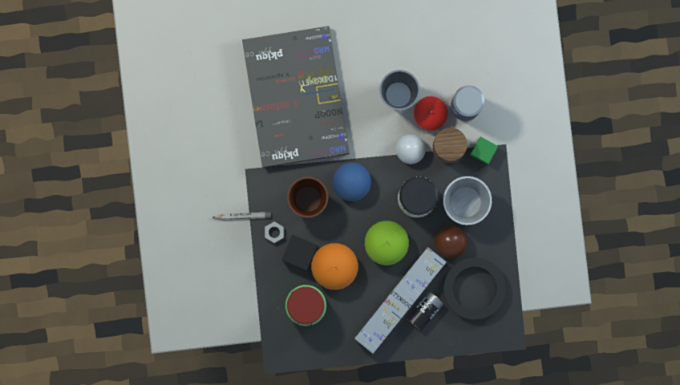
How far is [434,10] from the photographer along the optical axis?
526.0cm

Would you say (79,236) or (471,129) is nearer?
(471,129)

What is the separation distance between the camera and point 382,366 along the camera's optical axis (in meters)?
6.014

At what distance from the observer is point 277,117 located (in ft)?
17.123

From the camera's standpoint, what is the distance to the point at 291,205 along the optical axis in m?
5.155

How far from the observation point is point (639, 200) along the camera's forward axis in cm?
602.8

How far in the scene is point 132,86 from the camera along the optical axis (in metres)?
5.255

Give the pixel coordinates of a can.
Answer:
(467, 103)

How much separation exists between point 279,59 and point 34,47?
3.165 ft

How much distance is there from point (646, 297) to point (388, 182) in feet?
3.161

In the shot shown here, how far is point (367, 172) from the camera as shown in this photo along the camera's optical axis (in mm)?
5202

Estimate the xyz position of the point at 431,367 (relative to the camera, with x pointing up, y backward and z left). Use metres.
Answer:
(-0.350, -6.014, -0.182)

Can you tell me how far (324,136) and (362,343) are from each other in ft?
1.194

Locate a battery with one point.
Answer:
[425,310]

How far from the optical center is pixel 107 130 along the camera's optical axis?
19.796 ft

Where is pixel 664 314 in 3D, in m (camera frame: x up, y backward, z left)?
(-0.243, -6.018, -0.648)

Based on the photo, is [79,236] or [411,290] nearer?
[411,290]

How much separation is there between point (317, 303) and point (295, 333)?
11.7cm
